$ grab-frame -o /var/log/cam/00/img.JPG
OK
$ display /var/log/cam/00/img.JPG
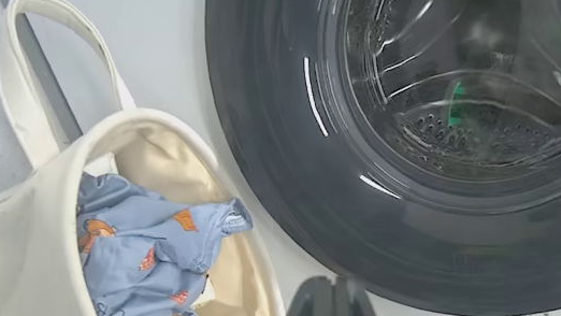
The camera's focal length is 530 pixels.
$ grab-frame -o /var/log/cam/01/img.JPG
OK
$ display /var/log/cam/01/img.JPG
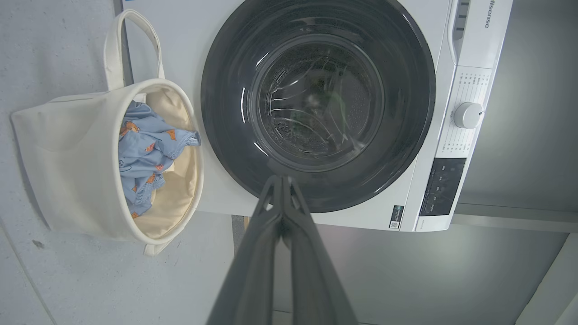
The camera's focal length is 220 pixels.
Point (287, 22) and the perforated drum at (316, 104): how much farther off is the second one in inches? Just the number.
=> 3.0
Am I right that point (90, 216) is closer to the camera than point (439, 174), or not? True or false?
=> true
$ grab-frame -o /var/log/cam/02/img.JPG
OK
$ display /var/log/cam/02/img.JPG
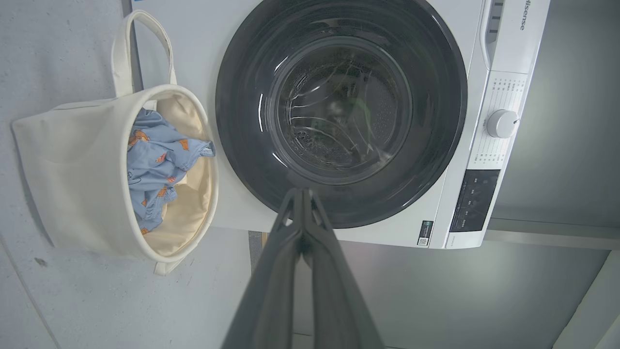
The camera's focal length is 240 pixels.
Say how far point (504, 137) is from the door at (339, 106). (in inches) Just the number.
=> 12.2
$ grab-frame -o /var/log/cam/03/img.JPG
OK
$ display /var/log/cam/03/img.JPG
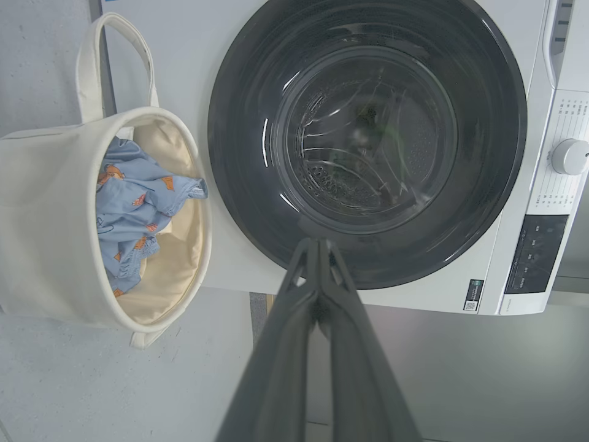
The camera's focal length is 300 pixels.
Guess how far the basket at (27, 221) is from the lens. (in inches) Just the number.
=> 13.0
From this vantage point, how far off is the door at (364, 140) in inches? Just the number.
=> 19.9
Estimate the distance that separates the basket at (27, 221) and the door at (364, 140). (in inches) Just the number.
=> 18.0
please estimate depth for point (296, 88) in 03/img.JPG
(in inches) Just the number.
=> 19.4
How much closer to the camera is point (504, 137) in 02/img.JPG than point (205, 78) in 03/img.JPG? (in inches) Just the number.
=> 3.5
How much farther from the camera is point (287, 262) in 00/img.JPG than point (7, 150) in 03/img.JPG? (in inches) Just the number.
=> 9.4
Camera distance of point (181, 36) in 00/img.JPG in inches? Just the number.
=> 21.7
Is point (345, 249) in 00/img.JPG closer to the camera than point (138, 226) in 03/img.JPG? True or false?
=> false
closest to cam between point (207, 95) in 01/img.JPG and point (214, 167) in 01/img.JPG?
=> point (207, 95) in 01/img.JPG
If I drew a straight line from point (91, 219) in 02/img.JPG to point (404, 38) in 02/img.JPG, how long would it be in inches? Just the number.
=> 22.6
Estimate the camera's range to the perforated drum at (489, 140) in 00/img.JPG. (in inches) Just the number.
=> 19.1
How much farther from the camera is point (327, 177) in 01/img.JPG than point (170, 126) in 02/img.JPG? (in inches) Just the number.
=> 5.6
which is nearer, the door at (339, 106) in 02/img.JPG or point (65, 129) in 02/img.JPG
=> point (65, 129) in 02/img.JPG
